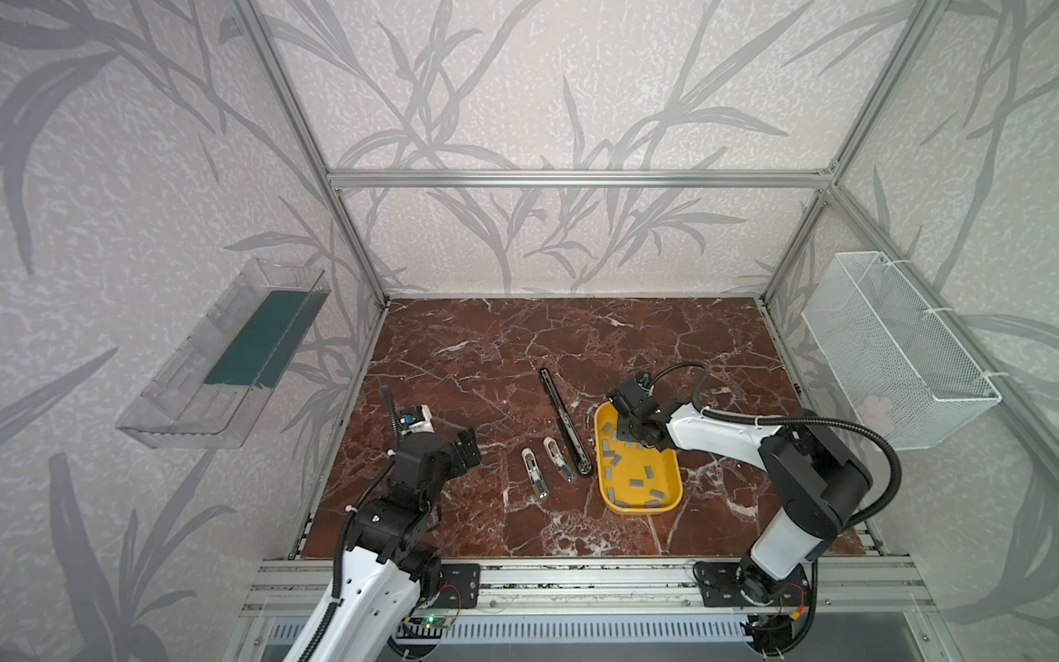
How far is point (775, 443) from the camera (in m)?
0.484
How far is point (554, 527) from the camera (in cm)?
82.6
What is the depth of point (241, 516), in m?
0.737
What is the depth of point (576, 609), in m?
0.738
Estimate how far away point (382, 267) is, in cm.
117.8
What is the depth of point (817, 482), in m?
0.469
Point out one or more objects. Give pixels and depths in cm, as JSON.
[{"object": "black stapler", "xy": [571, 438], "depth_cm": 91.7}, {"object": "aluminium base rail", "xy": [272, 587], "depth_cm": 76.7}, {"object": "white wire mesh basket", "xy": [904, 393], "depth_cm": 77.4}, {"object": "aluminium frame crossbar", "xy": [335, 178], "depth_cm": 95.1}, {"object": "green circuit board", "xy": [433, 619], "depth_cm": 72.4}]
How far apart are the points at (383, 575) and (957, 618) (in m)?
0.964
